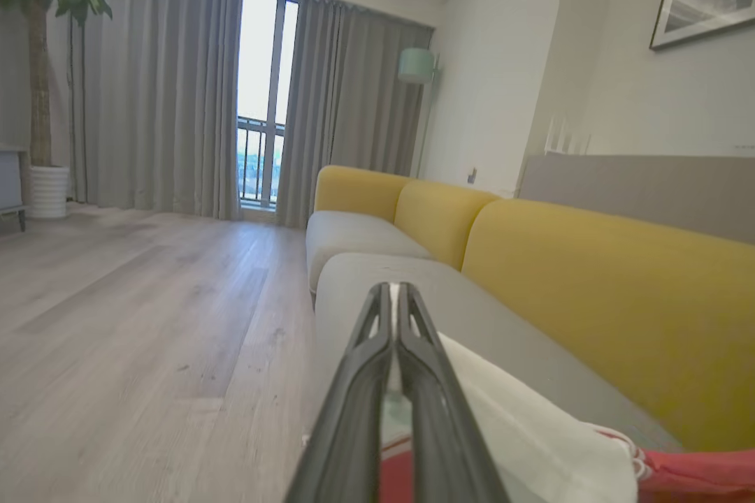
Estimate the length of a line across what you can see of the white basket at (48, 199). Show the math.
Physical size ≈ 34.8 cm
Opposite edges: (48, 218), (50, 167)
Apparent size = √((50 - 48)² + (218 - 167)²) = 51 px
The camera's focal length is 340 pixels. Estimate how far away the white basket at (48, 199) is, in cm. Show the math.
Distance = focal length · physical size / apparent size = 340 · 34.8 / 51 = 232.0 cm
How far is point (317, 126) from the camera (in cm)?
320.9
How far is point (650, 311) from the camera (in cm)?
70.1
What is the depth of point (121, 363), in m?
1.029
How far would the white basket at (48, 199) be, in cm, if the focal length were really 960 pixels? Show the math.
Distance = focal length · physical size / apparent size = 960 · 34.8 / 51 = 655.1 cm
